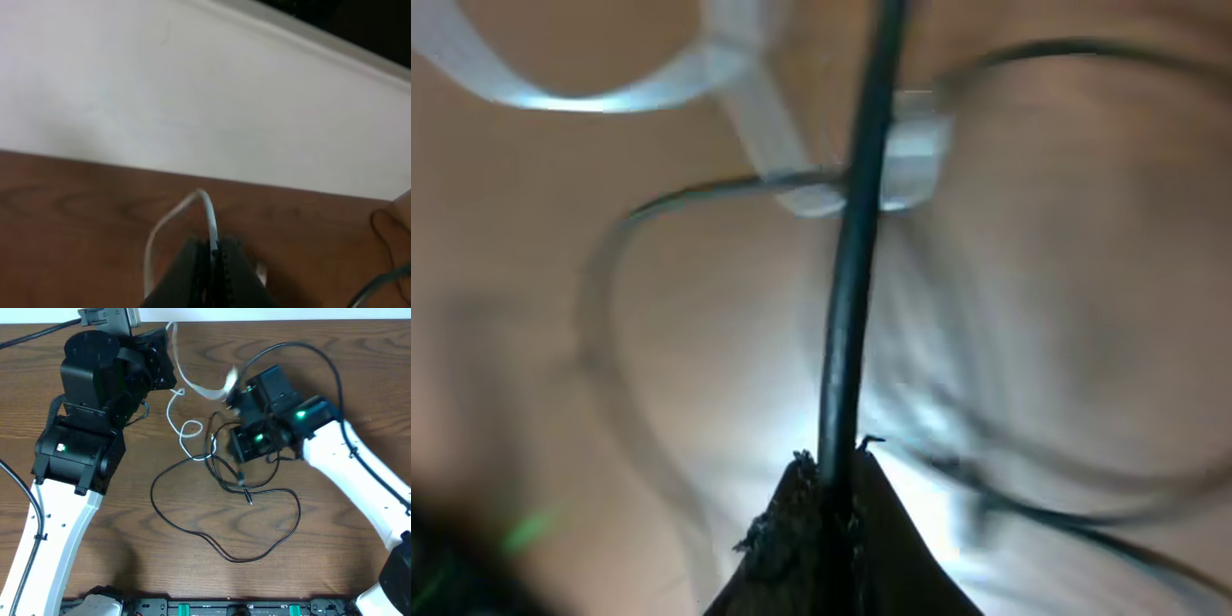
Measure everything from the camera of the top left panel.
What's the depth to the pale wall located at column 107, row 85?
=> I'd estimate 442 millimeters.
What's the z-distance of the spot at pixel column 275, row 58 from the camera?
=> Close to 454 millimeters.
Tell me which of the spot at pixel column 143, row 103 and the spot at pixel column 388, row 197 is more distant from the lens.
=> That would be the spot at pixel column 388, row 197.
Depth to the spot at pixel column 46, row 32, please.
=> 371 millimeters or so.
